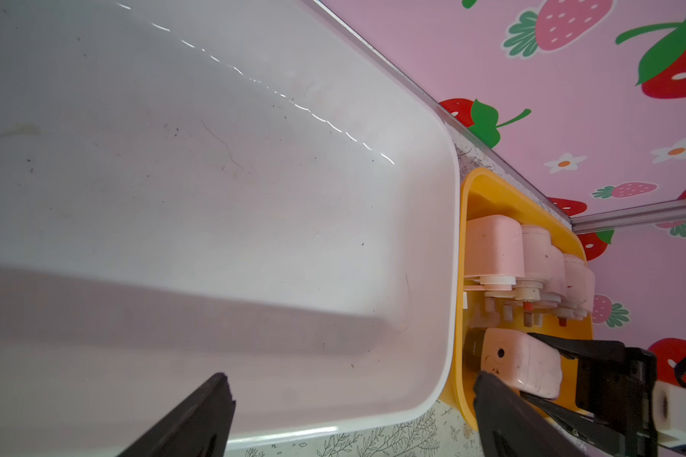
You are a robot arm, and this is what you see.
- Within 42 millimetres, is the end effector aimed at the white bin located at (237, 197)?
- no
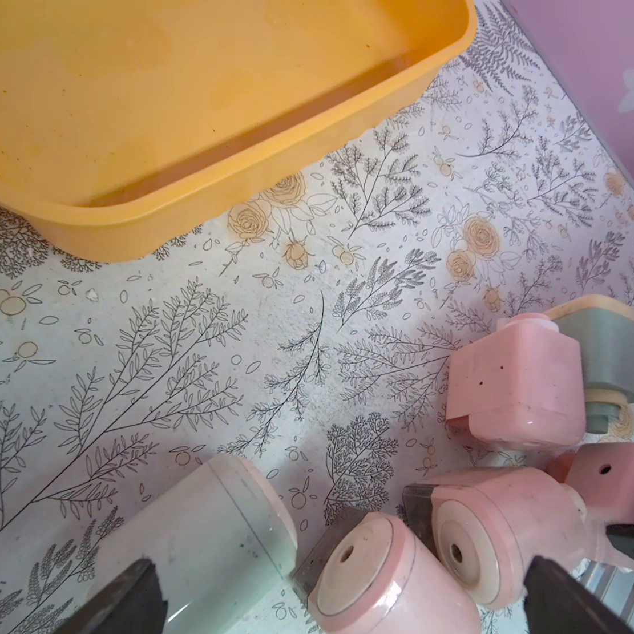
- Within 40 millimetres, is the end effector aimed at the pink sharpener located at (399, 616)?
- no
